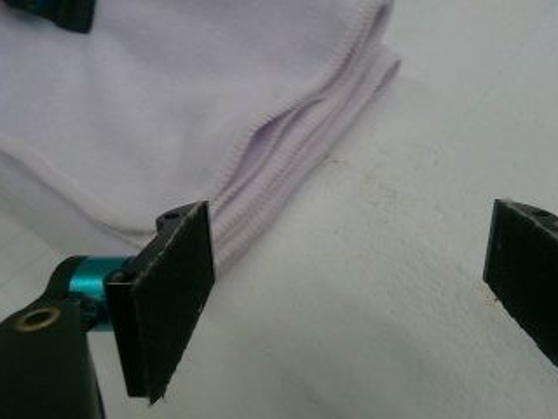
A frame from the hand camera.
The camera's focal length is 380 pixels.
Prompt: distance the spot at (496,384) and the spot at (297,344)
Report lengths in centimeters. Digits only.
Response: 6.9

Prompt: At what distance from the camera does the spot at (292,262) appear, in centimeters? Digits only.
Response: 16.0

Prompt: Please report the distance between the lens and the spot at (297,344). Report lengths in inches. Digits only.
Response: 5.5

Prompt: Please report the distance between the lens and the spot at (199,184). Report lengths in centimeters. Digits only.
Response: 16.1

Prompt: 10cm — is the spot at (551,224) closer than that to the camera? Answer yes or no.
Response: Yes.

